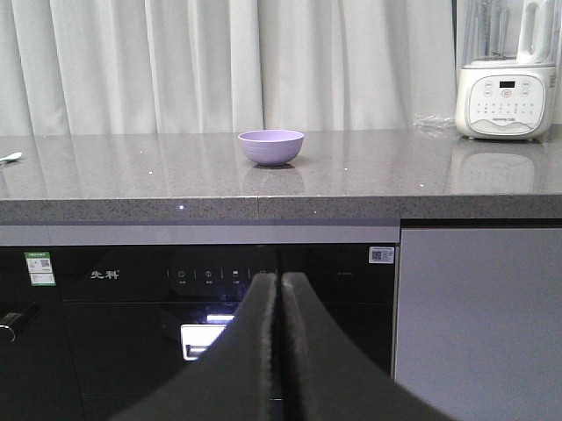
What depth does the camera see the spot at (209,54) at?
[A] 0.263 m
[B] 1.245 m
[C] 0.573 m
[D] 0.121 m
B
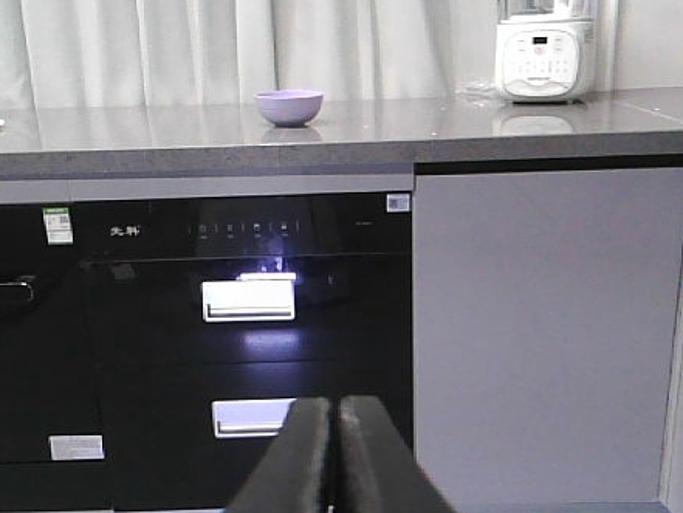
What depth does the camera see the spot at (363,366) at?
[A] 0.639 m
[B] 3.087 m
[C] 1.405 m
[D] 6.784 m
C
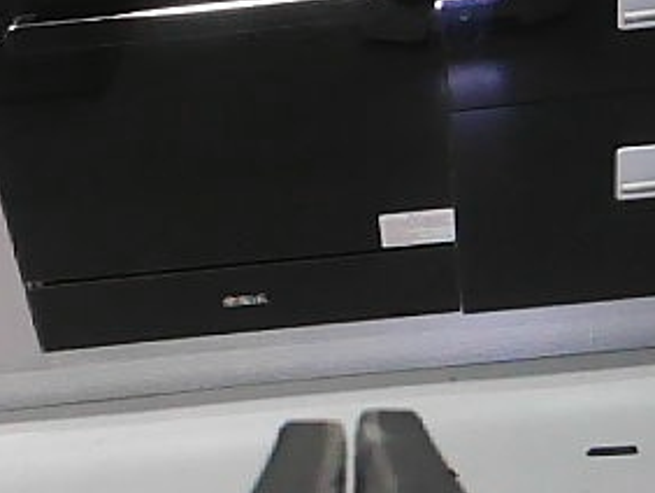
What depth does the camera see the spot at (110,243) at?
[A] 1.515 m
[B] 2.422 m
A
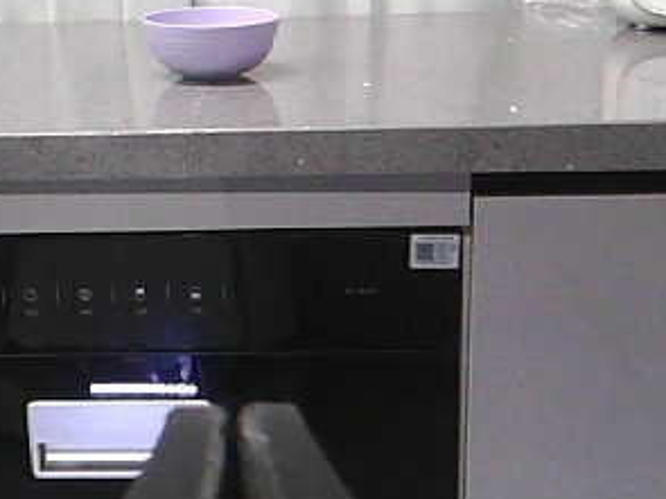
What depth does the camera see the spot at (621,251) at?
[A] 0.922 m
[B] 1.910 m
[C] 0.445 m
A
